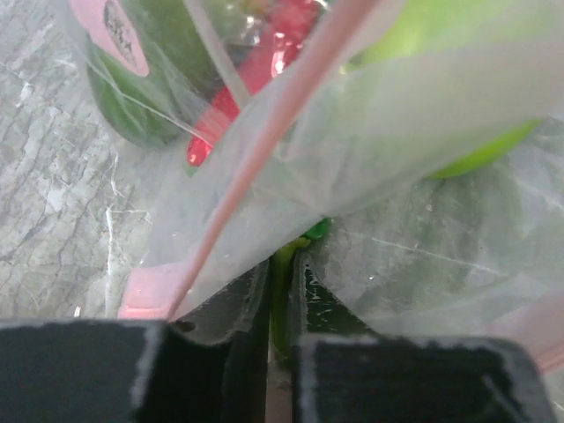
sensor-to-spot at column 536, row 386 distance ... 3.0 cm
sensor-to-spot at column 121, row 249 distance ... 17.0 cm
sensor-to-spot at column 152, row 280 distance ... 16.0 cm
sensor-to-spot at column 44, row 137 distance ... 20.3 cm
sensor-to-spot at column 12, row 174 distance ... 19.6 cm
sensor-to-spot at column 441, row 194 distance ... 15.9 cm
